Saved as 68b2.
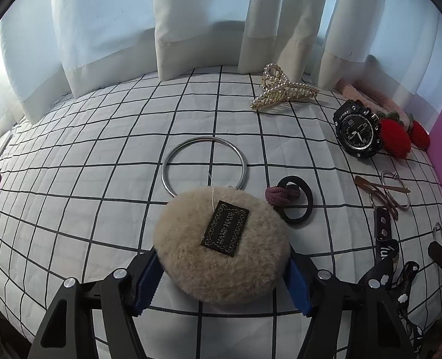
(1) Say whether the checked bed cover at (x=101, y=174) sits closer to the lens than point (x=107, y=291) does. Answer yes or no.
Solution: No
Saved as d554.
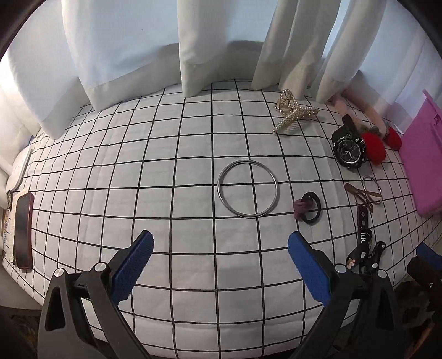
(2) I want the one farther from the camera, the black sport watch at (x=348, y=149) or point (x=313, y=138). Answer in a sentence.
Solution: Looking at the black sport watch at (x=348, y=149) and point (x=313, y=138), the one further back is point (x=313, y=138).
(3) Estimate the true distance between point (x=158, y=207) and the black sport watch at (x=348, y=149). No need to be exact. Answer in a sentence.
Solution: The black sport watch at (x=348, y=149) lies at a distance from point (x=158, y=207) of about 27 cm.
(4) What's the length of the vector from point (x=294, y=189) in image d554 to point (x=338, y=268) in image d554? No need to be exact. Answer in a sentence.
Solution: Point (x=294, y=189) in image d554 and point (x=338, y=268) in image d554 sit about 14 cm from each other.
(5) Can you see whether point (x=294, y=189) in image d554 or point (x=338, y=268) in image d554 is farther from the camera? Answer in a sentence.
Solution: Looking at point (x=294, y=189) in image d554 and point (x=338, y=268) in image d554, the one further back is point (x=294, y=189) in image d554.
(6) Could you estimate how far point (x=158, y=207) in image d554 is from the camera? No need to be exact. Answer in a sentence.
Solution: Along the camera's viewing axis, point (x=158, y=207) in image d554 is 18 cm out.
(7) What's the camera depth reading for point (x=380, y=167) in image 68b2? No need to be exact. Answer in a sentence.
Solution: The distance between the lens and point (x=380, y=167) in image 68b2 is 16 cm.
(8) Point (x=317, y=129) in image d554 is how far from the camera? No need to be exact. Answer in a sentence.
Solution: Looking through the camera, point (x=317, y=129) in image d554 is about 24 cm away.
